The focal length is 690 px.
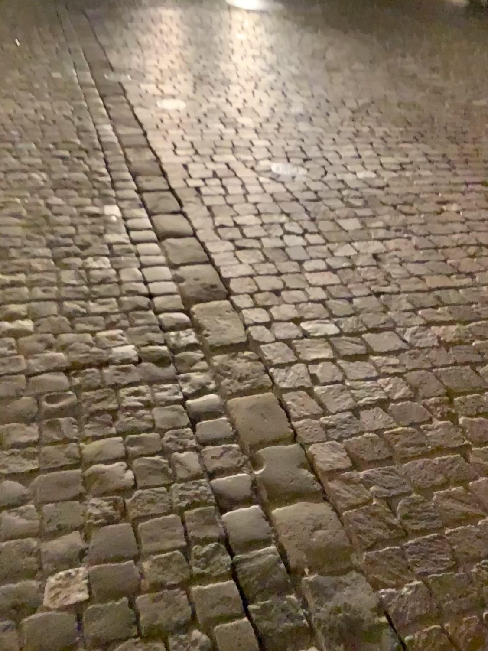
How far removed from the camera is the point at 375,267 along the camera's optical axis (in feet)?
8.51

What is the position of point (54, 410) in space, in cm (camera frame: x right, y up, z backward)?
(-49, -22, -181)

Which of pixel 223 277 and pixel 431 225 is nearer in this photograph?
pixel 223 277

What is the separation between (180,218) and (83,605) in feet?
5.85

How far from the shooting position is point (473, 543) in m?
1.55

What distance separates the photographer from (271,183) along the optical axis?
324 cm

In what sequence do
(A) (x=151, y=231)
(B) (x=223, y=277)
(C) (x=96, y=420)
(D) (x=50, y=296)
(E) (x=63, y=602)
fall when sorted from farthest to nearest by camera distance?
(A) (x=151, y=231)
(B) (x=223, y=277)
(D) (x=50, y=296)
(C) (x=96, y=420)
(E) (x=63, y=602)

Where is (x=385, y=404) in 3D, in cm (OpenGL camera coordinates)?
(40, -22, -193)

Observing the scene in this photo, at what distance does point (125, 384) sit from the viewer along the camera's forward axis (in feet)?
6.33

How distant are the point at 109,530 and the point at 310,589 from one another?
44 centimetres

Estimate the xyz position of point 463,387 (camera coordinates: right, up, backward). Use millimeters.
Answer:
(643, -182, -2016)

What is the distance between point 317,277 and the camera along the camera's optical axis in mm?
2506

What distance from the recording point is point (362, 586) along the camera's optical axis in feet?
4.74

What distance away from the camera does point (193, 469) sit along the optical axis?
1.70 metres

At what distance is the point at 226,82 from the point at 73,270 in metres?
2.72

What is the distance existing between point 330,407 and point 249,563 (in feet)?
1.84

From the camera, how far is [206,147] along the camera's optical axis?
3.58 metres

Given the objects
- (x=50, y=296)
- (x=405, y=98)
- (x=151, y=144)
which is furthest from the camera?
(x=405, y=98)

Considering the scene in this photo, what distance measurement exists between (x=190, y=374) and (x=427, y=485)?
717 mm

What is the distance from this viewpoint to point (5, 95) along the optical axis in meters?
4.06

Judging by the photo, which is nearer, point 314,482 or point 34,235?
point 314,482

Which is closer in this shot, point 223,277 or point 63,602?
point 63,602

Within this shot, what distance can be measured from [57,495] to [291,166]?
229 centimetres
